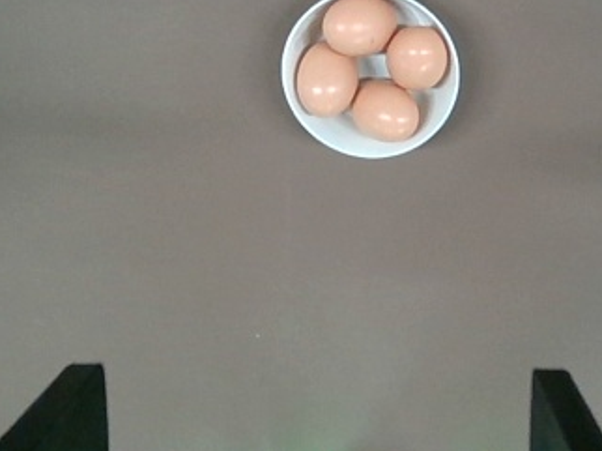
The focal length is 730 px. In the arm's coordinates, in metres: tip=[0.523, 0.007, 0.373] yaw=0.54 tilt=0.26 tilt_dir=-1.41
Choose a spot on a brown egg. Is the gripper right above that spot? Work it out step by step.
Brown egg: at (358, 23)
Going straight down, the gripper lands at: (401, 30)
Gap right in the image ≈ -0.027 m
Gap up in the image ≈ 0.008 m
Image right, in the arm's axes = (cos(yaw), sin(yaw)) = (cos(0.54), sin(0.54)) = (0.858, 0.514)
Image up, in the arm's axes = (-sin(yaw), cos(yaw)) = (-0.514, 0.858)
Move = gap right × image right + gap up × image up = -0.027 × (0.858, 0.514) + 0.008 × (-0.514, 0.858) = (-0.027, -0.007) m
Target = tip + move = (0.523, 0.007) + (-0.027, -0.007) = (0.496, 0.000) m
Length of the move = √((-0.027)² + (-0.007)²) = 0.028 m
Lined up (within 0.02 m)? 0.028 ≥ 0.02, so no
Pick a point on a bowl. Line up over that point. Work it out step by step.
Bowl: at (337, 131)
Going straight down, the gripper lands at: (401, 30)
Gap right in the image ≈ -0.044 m
Gap up in the image ≈ -0.073 m
Image right, in the arm's axes = (cos(yaw), sin(yaw)) = (cos(0.54), sin(0.54)) = (0.858, 0.514)
Image up, in the arm's axes = (-sin(yaw), cos(yaw)) = (-0.514, 0.858)
Move = gap right × image right + gap up × image up = -0.044 × (0.858, 0.514) + (-0.073) × (-0.514, 0.858) = (0.000, -0.085) m
Target = tip + move = (0.523, 0.007) + (0.000, -0.085) = (0.523, -0.078) m
Length of the move = √(0.000² + (-0.085)²) = 0.085 m
Already lined up (within 0.02 m)? 0.085 ≥ 0.02, so no
